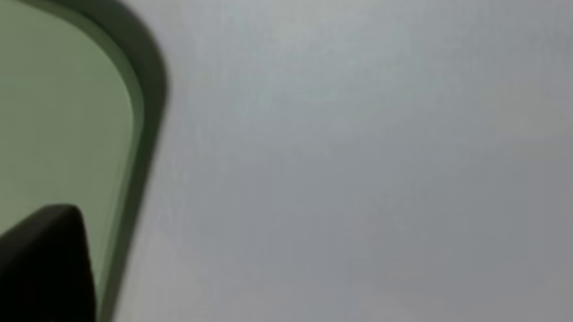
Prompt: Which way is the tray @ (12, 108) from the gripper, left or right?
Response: left

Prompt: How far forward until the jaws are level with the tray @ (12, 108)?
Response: 17.0 cm

